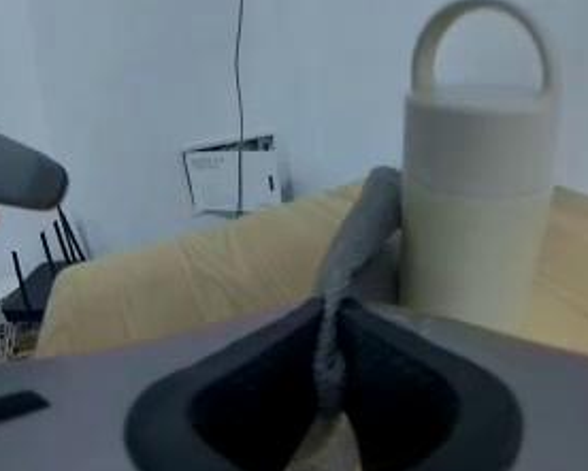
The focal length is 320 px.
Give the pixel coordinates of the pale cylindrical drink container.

480,192

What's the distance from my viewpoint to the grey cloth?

The grey cloth sits about 4.9 in away.

